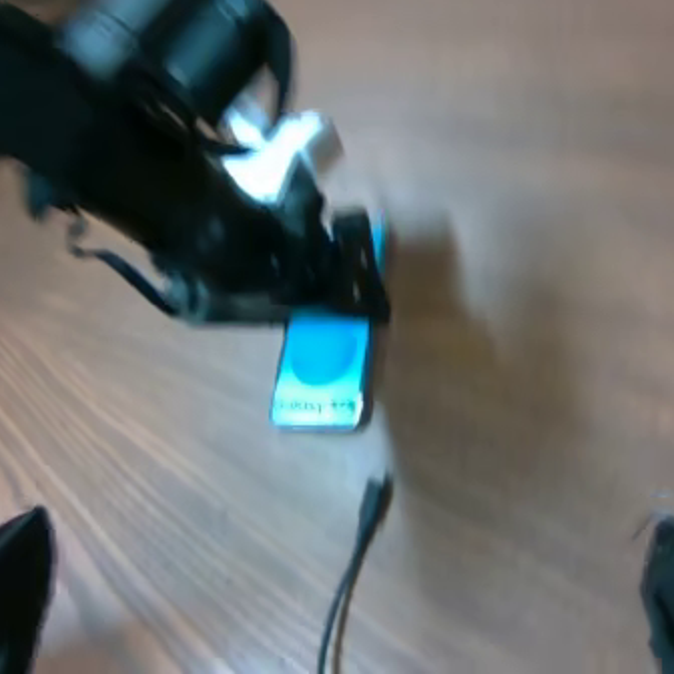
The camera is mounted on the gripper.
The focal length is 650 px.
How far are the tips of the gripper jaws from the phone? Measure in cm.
The gap is 30.5 centimetres.
